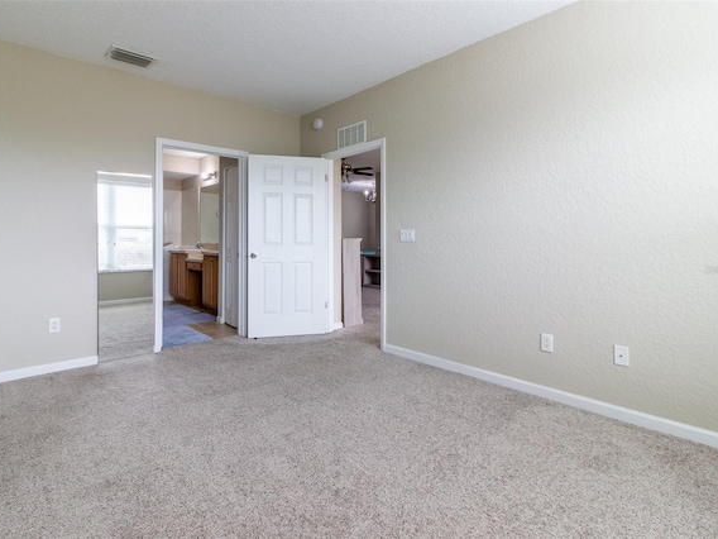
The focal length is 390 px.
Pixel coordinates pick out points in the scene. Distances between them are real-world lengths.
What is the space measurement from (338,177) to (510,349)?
112 inches

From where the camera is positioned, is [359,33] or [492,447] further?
[359,33]

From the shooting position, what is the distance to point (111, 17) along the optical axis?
260 cm

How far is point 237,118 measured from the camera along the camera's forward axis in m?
4.24

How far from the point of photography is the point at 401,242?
3.64m

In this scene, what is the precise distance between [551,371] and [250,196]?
10.7 feet

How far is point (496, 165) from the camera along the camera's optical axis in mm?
2939

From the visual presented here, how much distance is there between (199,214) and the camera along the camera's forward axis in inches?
265

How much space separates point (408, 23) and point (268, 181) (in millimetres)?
2160

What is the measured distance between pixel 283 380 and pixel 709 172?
2880 mm

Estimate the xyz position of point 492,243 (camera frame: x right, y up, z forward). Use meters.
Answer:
(1.01, 0.20, 2.98)

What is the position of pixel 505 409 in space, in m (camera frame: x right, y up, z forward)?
(0.92, -0.88, 2.48)

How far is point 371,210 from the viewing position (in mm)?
10535

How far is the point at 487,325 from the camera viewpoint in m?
3.02

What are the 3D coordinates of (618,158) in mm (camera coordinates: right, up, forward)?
(1545, 659, 2370)

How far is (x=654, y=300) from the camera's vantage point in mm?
2275

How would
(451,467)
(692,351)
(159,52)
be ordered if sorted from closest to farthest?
(451,467) → (692,351) → (159,52)

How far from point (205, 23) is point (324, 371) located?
2.73m

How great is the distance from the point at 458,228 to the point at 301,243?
6.12ft

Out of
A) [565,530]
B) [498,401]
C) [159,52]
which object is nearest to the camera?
[565,530]

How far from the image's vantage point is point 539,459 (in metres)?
1.88

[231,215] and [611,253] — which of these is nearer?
[611,253]

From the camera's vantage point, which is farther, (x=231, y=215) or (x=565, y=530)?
(x=231, y=215)
